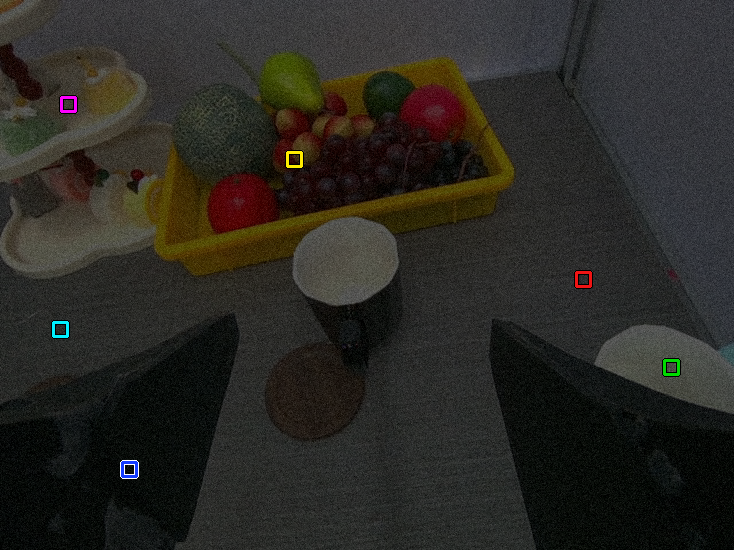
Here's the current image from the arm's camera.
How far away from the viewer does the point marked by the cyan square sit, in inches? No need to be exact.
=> 19
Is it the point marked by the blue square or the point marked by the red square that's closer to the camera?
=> point marked by the blue square
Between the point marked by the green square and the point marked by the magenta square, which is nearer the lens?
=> point marked by the green square
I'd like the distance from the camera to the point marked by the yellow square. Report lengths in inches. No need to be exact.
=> 20
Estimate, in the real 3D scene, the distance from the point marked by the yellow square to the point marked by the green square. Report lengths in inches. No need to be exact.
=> 16
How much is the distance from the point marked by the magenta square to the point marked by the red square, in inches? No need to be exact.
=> 23
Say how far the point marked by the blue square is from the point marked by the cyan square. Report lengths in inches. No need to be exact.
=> 19
